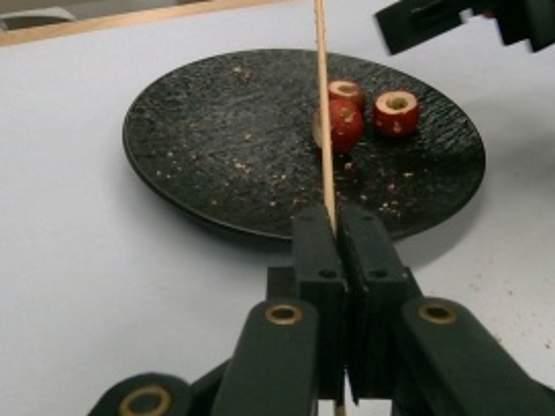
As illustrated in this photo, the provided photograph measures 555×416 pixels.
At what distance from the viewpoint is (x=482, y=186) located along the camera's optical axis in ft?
0.856

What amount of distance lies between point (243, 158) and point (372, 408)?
148 millimetres

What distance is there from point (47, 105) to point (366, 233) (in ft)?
0.932

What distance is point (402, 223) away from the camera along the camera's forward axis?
203 mm

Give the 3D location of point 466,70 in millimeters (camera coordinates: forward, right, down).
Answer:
(392, 168, -123)

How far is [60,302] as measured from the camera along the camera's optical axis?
0.599ft

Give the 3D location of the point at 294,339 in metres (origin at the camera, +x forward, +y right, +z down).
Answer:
(0.065, 0.003, 0.020)

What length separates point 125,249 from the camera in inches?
8.17

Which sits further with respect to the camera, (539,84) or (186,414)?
(539,84)

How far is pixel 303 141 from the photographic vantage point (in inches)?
10.62

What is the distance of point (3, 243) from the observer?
0.674ft

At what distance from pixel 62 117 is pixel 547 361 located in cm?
30.3

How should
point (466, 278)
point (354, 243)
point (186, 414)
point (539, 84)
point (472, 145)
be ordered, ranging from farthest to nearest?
point (539, 84) > point (472, 145) > point (466, 278) > point (354, 243) > point (186, 414)

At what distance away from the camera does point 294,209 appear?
8.48 inches

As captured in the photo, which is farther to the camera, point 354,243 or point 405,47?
point 405,47

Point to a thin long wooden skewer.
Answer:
(323, 96)

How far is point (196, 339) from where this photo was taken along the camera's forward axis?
0.173 m

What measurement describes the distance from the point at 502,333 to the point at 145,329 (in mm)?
148
